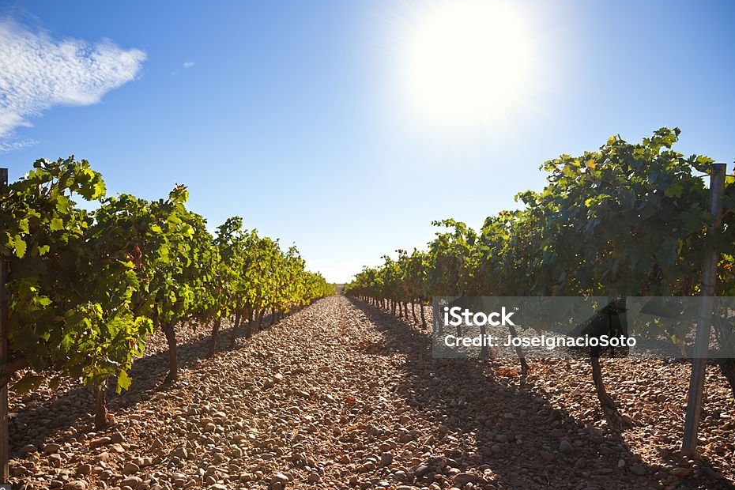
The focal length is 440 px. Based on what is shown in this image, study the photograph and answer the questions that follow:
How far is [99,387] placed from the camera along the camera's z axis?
19.4ft

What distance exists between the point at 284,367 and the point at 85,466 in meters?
7.07

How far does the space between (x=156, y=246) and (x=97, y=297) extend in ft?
2.76

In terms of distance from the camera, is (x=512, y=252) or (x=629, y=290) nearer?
(x=629, y=290)

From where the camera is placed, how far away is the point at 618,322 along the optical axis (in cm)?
709

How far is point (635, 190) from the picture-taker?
5.74 metres

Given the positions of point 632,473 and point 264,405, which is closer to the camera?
point 632,473

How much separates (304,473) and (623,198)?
18.1ft

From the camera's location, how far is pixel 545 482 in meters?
5.67

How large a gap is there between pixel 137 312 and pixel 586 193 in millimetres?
7307

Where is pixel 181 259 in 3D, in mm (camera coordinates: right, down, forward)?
(-4611, 362, 10728)

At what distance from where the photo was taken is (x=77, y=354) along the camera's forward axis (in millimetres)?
4581

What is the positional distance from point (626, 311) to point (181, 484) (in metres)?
6.55

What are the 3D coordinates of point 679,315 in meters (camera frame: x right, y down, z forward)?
(4.04, 0.92, 5.85)

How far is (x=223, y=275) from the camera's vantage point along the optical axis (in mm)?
13463

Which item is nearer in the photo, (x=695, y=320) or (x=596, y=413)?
(x=695, y=320)

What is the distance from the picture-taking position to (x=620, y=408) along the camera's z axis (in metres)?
7.96

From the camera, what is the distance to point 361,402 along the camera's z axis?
31.5 ft

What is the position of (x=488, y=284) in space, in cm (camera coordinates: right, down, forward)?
(317, 102, 1165)

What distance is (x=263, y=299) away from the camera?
19401mm

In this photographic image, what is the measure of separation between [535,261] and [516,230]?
1.53 m

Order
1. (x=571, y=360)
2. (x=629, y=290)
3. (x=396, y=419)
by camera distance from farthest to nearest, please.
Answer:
1. (x=571, y=360)
2. (x=396, y=419)
3. (x=629, y=290)

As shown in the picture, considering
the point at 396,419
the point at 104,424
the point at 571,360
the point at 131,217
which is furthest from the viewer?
the point at 571,360
